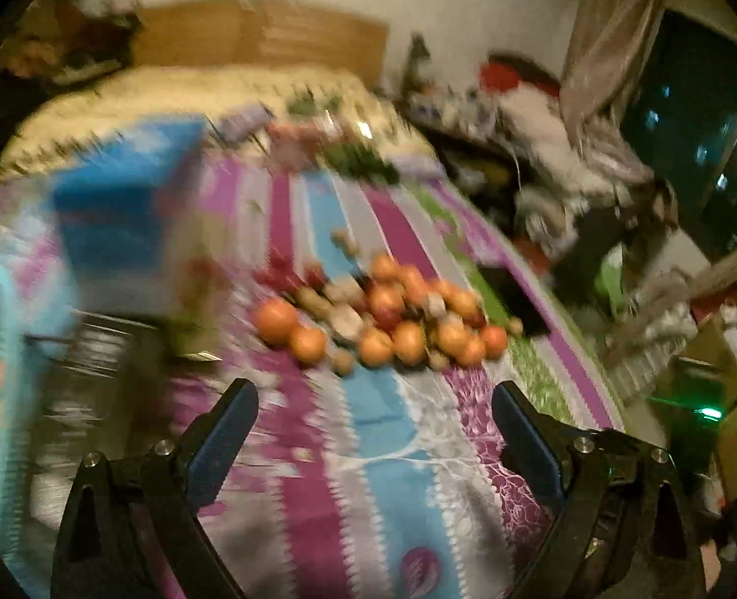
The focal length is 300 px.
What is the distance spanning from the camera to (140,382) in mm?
140

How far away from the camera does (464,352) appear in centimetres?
33.8

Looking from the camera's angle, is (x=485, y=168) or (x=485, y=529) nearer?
(x=485, y=529)

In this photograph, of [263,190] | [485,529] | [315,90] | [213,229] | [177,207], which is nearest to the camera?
[177,207]

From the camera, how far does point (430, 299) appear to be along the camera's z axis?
341mm

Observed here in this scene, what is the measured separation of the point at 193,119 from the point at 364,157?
1.519 ft

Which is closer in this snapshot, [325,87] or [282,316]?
[282,316]

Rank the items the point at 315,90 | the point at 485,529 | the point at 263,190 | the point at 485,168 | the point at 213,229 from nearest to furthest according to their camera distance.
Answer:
the point at 485,529 → the point at 213,229 → the point at 263,190 → the point at 315,90 → the point at 485,168

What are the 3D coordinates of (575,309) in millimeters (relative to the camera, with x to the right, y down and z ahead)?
(921, 44, 1134)

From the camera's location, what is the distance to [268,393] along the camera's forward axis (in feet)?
0.827

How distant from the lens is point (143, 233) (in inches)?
5.34

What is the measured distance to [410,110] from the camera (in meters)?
1.182

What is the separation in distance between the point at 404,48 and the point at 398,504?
1.986 m

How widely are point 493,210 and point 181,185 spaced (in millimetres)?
1537

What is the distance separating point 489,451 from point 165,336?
31.2 cm

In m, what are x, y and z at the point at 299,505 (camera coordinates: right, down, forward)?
(-0.052, 0.152, 0.183)

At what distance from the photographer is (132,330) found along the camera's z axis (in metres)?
0.156

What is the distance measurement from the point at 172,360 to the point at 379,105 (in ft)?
3.483

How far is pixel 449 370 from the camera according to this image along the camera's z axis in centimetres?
33.9

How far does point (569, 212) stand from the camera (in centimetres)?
110.8

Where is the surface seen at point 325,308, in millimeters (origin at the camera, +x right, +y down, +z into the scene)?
(-47, 10, 329)

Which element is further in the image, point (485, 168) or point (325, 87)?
point (485, 168)

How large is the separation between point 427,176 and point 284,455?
28.60 inches
